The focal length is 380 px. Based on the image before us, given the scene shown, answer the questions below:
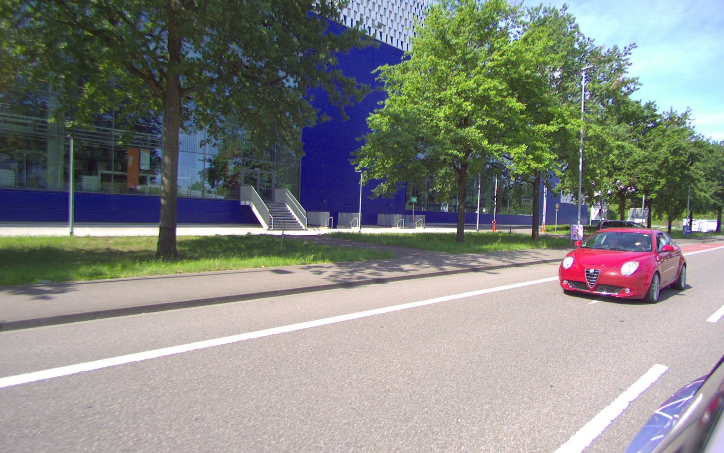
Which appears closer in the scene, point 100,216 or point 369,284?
point 369,284

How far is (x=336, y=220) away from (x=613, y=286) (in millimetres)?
27077

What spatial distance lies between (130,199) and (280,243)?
40.8ft

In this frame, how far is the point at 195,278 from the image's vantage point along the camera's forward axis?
8.30 meters

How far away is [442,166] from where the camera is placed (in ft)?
82.9

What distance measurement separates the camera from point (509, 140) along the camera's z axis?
59.4 feet

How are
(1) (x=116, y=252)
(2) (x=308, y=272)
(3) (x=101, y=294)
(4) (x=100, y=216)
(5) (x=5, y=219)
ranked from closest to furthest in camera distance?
1. (3) (x=101, y=294)
2. (2) (x=308, y=272)
3. (1) (x=116, y=252)
4. (5) (x=5, y=219)
5. (4) (x=100, y=216)

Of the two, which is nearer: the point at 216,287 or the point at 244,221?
the point at 216,287

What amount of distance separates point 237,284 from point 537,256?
40.6 feet

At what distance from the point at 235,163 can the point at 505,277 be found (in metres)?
34.0

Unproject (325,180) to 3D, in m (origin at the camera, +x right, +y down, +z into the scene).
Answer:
(-3.08, -3.80, 32.72)

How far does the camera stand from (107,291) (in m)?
6.88

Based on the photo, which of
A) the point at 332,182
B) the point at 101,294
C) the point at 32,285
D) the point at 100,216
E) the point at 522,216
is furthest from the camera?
the point at 522,216

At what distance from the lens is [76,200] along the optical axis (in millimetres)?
21754

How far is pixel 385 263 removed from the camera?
456 inches

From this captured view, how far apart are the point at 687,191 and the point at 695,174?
8.72m

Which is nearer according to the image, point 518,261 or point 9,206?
point 518,261

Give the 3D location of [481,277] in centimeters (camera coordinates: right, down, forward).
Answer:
(322, 131, 1040)

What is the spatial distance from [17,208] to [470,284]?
2360 cm

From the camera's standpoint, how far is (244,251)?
585 inches

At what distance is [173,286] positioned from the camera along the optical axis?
24.3 ft

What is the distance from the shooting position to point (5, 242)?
13.3 metres

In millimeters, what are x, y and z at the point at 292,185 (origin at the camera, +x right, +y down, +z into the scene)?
(-7673, -4283, 42073)
